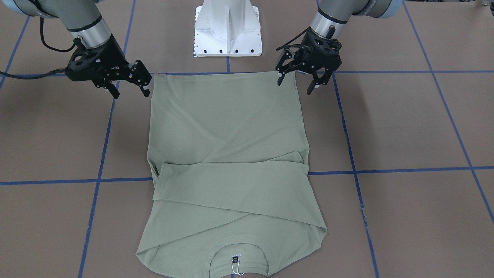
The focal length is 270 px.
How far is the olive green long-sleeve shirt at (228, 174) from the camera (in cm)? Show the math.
Edges: (149, 174), (308, 174)
Physical span ≈ 48.3 cm
Span in pixels = 308 - 149 = 159 px
Depth = focal length * physical span / span in pixels = 270 * 48.3 / 159 = 82.0 cm
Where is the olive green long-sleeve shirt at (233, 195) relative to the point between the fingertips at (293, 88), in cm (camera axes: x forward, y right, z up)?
3.6, -17.3, -31.4
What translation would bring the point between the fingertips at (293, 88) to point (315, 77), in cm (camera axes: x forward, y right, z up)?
-5.2, 4.9, 2.1
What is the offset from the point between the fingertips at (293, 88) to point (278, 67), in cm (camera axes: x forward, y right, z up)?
-5.8, -5.0, 4.4
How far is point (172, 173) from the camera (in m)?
0.81
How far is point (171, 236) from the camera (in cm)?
74.4
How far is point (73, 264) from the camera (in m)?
0.71
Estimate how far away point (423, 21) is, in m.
1.17
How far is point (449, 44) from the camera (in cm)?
112.3
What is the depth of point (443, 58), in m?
1.07
